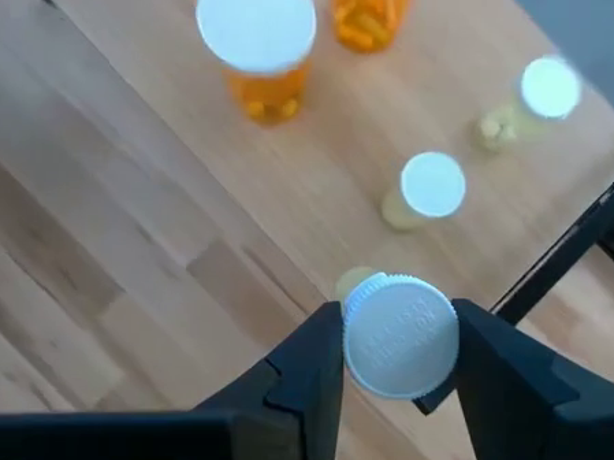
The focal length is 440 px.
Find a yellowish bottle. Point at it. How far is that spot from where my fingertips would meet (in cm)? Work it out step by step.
Where the fingertips would meet: at (401, 320), depth ≈ 10.9 cm
Yellowish bottle: at (399, 336), depth ≈ 9.5 cm
Ahead = object depth - fingertip depth = 9.5 - 10.9 = -1.4 cm
Right of the fingertips ≈ -0.2 cm
Down from the fingertips ≈ 0.1 cm
Straight-line distance = √(ahead² + right² + down²) = √((-1.4)² + (-0.2)² + 0.1²) = 1.4 cm
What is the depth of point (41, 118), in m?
0.356
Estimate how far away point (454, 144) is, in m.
0.240
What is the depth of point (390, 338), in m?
0.095
